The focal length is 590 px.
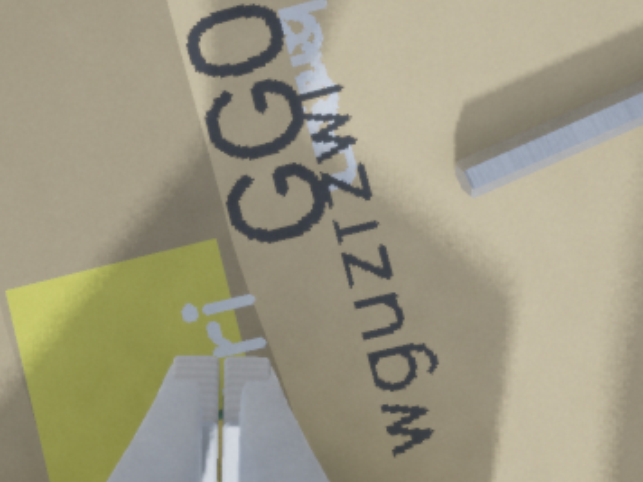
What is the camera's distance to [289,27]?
13.2cm

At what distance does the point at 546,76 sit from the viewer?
13.8cm

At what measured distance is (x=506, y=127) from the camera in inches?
5.42

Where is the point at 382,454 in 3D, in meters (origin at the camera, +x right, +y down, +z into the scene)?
(0.012, 0.047, 0.140)

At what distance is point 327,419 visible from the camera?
0.14 metres

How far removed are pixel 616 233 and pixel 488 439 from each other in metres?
0.05

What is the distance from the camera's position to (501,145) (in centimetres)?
13.3

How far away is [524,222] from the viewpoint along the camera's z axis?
13.9 cm

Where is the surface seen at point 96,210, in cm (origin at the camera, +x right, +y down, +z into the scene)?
(-5.2, -0.7, 13.1)

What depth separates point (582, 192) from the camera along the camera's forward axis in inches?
5.51

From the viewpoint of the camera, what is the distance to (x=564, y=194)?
0.14m

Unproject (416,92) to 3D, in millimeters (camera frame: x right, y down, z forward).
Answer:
(21, -34, 136)

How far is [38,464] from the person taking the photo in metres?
0.13
